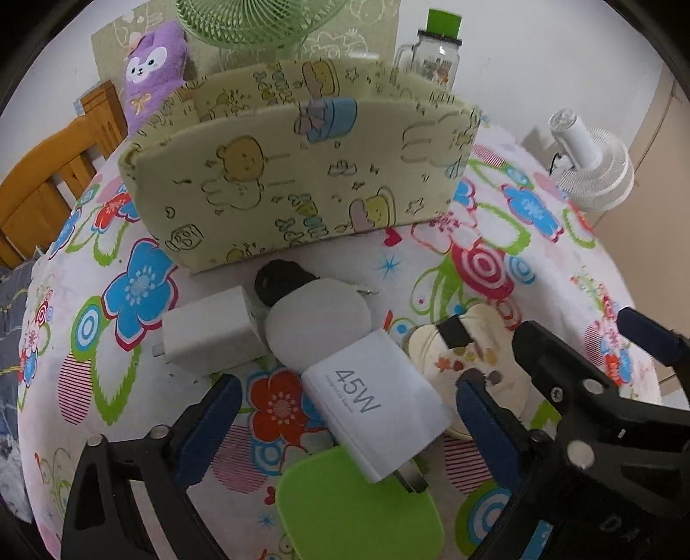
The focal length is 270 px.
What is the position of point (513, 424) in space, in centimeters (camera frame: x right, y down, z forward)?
(5.5, 4.1, 6.9)

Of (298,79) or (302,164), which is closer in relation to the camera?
(302,164)

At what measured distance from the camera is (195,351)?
10.3 cm

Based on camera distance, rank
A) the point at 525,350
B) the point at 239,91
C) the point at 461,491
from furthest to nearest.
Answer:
the point at 239,91, the point at 461,491, the point at 525,350

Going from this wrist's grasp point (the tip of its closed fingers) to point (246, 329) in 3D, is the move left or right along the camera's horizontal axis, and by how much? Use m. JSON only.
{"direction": "left", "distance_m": 0.044}

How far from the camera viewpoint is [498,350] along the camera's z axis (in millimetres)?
138

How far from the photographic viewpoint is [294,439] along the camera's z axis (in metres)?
0.119

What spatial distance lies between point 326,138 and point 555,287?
208 millimetres

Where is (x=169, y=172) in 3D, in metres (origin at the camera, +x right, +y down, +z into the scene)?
(-0.079, -0.057, 0.087)

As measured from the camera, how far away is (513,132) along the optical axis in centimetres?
52.6

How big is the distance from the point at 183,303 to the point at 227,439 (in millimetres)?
91

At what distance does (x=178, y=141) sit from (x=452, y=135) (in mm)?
139

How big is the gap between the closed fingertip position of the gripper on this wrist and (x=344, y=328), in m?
0.022

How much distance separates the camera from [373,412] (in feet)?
0.324

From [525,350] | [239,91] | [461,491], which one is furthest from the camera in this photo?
[239,91]

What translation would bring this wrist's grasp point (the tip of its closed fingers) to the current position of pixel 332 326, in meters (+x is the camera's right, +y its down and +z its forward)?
(-0.008, -0.022, 0.001)

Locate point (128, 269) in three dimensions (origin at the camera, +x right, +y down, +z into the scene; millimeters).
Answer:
(-180, -26, 160)

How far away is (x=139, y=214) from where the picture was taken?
0.325ft

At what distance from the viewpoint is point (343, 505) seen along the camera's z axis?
0.099m

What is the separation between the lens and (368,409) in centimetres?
9.9

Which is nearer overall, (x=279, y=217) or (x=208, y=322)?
(x=208, y=322)

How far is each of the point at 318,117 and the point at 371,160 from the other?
0.132 feet

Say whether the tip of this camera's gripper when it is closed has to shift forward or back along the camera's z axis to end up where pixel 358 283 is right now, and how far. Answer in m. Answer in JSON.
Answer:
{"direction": "forward", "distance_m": 0.034}

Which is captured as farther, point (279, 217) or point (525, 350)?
point (279, 217)

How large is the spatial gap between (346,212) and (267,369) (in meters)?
0.102

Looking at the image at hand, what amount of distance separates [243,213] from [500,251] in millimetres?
189

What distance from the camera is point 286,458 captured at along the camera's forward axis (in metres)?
0.114
